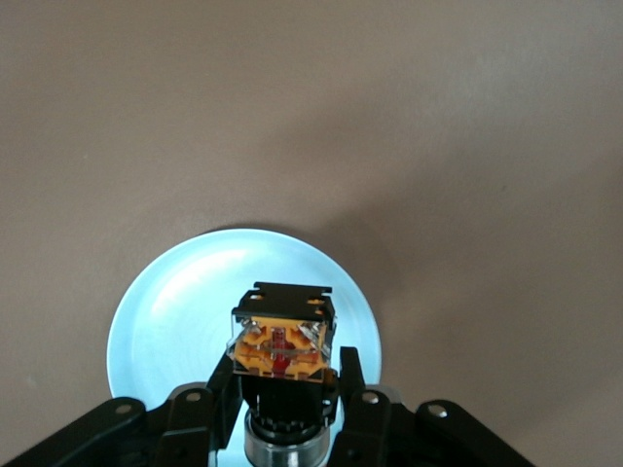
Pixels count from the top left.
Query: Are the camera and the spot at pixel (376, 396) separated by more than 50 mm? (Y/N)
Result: Y
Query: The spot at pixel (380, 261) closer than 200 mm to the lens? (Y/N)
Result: N
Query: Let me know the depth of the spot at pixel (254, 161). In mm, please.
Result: 260 mm
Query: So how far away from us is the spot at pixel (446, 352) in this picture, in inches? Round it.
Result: 11 in
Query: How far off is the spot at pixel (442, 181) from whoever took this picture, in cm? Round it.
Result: 27 cm
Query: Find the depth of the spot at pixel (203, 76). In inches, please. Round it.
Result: 10 in
